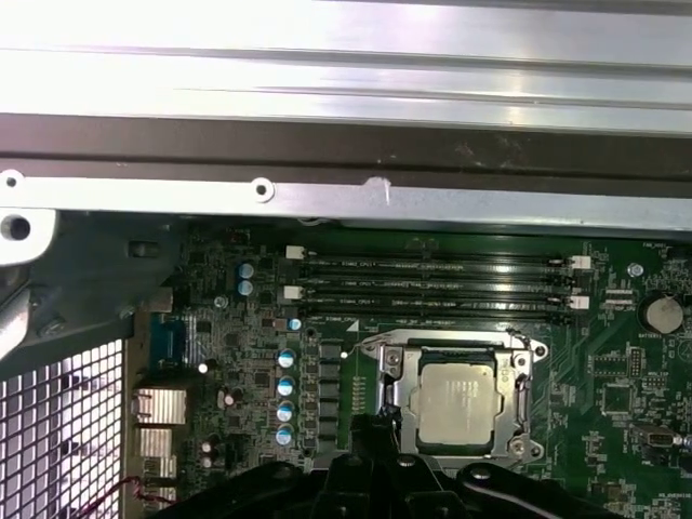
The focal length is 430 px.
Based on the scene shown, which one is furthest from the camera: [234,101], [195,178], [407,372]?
[234,101]

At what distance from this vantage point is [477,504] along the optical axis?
105 mm

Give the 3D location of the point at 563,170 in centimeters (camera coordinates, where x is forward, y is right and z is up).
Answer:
(8.5, 4.4, 1.9)

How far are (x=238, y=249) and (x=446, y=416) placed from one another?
14.4cm

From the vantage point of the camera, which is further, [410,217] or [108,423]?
[108,423]

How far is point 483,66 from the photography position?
253 mm

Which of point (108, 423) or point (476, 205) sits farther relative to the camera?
point (108, 423)

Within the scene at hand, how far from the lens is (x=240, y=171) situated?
85 mm

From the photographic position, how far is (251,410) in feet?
0.775

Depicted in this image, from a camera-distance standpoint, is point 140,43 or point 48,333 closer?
point 48,333

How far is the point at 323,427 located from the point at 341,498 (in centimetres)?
14.3

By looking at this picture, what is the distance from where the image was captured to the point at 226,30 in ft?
0.813

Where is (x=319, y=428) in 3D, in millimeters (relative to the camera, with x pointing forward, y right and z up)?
(230, -14, -88)

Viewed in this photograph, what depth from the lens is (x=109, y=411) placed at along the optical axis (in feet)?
0.617

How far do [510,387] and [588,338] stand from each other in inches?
2.11

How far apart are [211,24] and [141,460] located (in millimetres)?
243

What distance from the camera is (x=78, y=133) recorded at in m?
0.084

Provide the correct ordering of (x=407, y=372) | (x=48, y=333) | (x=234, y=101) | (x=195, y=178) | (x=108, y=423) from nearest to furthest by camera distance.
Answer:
(x=195, y=178) → (x=48, y=333) → (x=108, y=423) → (x=407, y=372) → (x=234, y=101)

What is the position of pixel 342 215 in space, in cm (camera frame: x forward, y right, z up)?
(8.6, 0.0, 1.0)

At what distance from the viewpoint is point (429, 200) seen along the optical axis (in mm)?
86

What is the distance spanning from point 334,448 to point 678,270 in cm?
21.6

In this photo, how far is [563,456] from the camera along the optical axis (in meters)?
0.238

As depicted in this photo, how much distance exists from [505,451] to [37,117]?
24.7 centimetres
